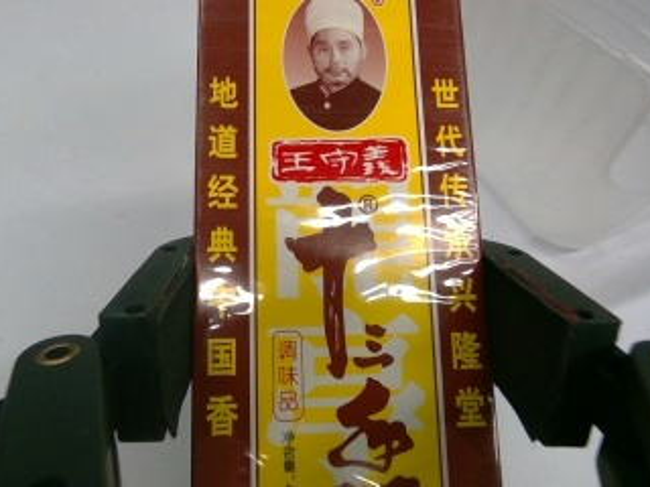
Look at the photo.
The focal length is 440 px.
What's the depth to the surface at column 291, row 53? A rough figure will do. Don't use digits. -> nine centimetres
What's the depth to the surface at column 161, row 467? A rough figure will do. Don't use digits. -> fifteen centimetres
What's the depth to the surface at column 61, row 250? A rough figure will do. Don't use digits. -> nineteen centimetres
